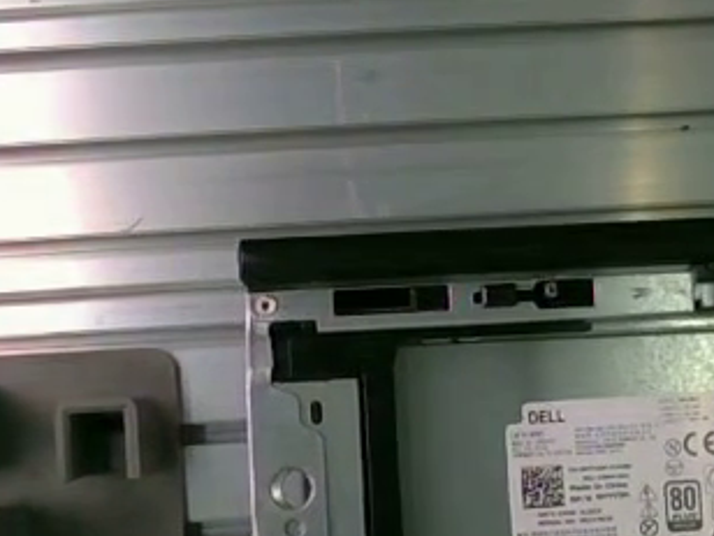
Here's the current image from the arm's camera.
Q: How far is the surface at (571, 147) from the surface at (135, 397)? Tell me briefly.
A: Just about 20.8 centimetres.
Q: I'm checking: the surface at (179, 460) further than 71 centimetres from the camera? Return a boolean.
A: False
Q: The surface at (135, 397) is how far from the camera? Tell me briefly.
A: Looks like 36.3 centimetres.
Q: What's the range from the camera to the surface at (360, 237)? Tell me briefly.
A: That's 21.2 centimetres.
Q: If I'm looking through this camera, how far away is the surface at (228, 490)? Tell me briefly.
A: That's 36.5 centimetres.
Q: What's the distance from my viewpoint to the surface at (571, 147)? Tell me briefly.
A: Estimated at 39.5 centimetres.
